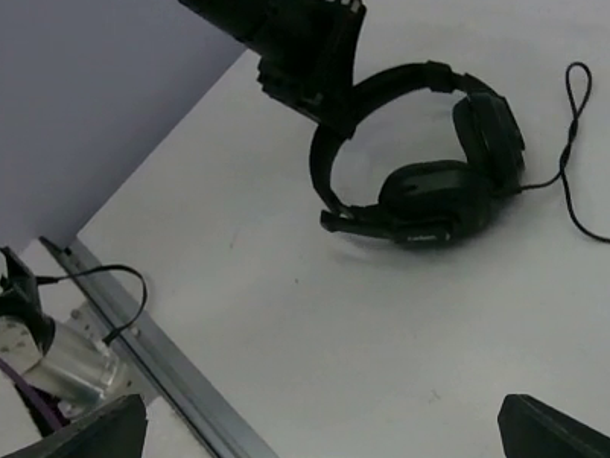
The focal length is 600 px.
The width of the headphones at (x=444, y=201) is 7.0 in.
